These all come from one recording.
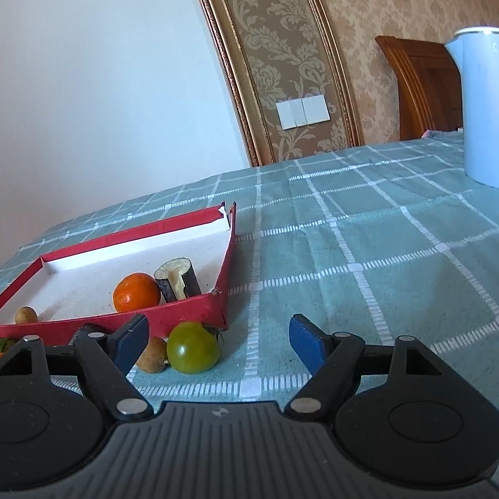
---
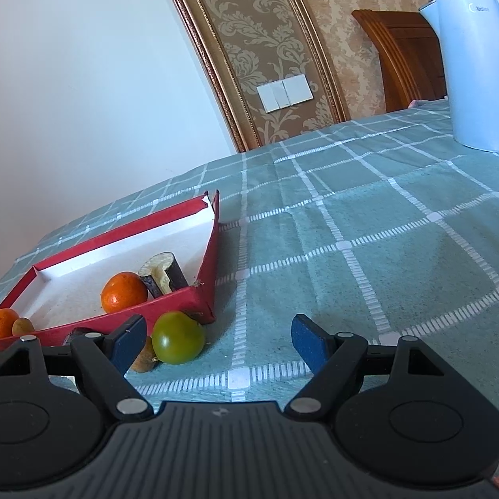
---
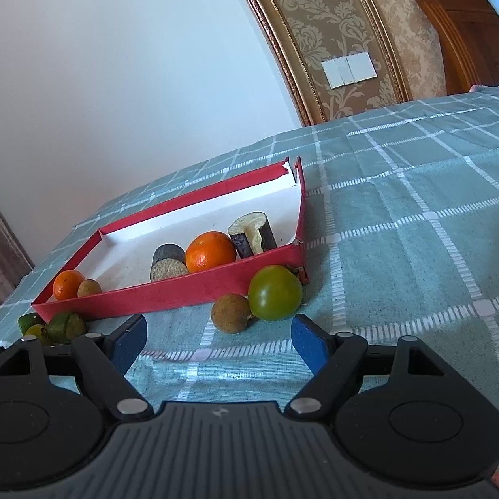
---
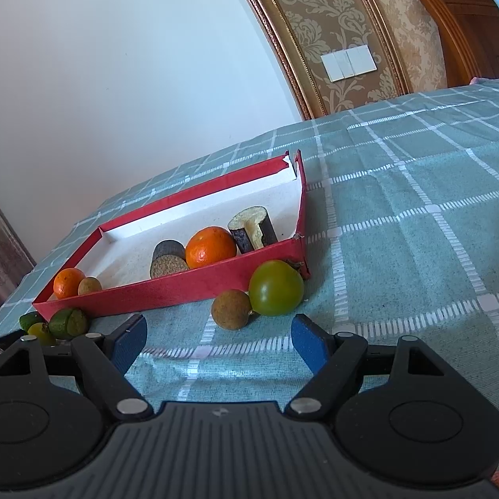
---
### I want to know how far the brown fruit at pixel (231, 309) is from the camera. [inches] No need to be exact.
7 inches.

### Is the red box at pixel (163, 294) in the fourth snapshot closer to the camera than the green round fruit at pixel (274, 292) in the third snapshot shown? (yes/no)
No.

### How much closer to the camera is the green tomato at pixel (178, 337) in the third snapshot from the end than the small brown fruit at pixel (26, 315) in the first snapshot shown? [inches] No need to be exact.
4 inches.

